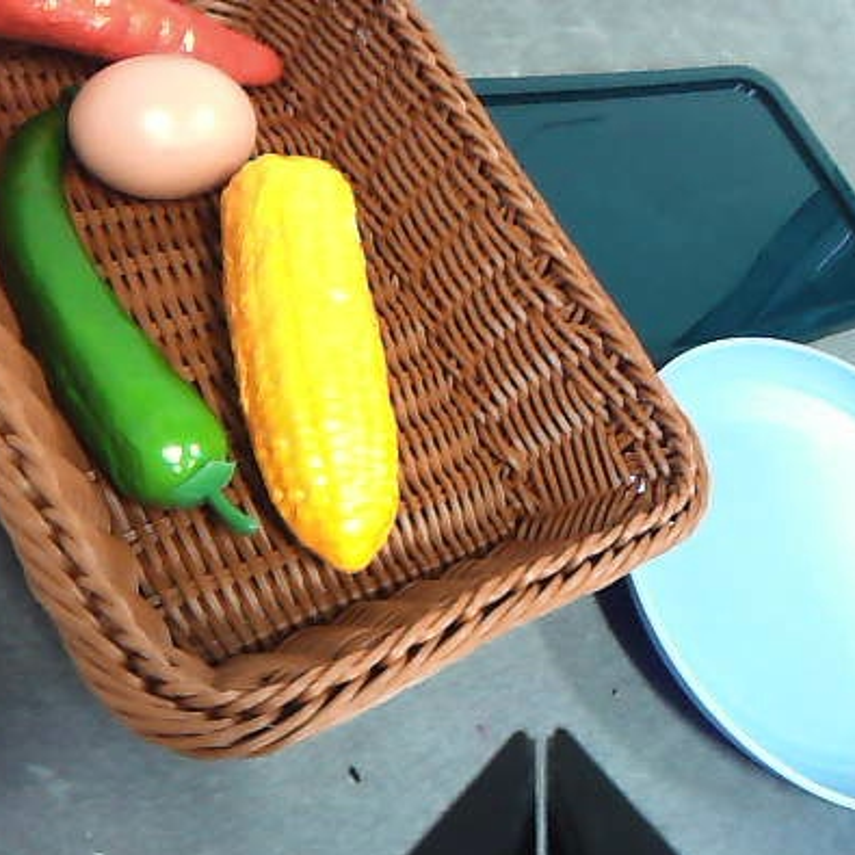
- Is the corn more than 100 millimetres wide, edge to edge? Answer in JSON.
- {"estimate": false}
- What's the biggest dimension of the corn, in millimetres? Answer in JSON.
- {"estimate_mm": 134}
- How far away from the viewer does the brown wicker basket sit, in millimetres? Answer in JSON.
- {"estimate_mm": 347}
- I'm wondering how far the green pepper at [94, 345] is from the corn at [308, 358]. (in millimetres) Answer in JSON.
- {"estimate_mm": 57}
